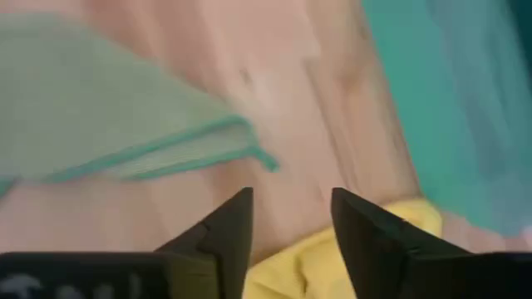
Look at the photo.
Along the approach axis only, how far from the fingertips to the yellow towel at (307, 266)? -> 7.8 cm from the fingertips.
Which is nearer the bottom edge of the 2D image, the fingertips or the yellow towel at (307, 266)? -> The yellow towel at (307, 266) is nearer the bottom of the 2D image than the fingertips.
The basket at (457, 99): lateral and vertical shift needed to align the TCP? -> Move 17.9 cm right and 1.0 cm up to align with the basket at (457, 99).
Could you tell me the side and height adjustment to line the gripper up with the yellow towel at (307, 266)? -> 2.3 cm right and 11.1 cm down, roughly.
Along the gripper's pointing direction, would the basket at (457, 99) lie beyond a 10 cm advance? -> yep
